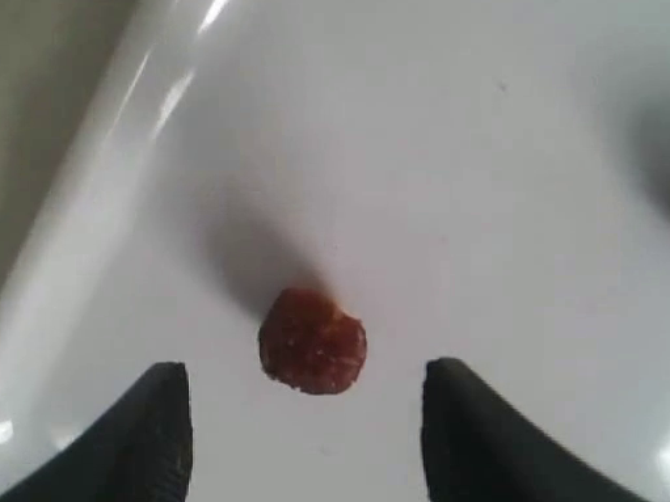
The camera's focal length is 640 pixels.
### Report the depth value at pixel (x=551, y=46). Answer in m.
about 0.133 metres

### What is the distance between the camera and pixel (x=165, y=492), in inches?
about 4.0 inches

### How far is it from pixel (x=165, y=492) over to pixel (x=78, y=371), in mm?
about 85 millimetres

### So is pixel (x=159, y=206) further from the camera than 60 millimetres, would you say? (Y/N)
Y

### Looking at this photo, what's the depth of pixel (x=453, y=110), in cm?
about 13.9 centimetres

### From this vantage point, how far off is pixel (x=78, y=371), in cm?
about 17.4 centimetres

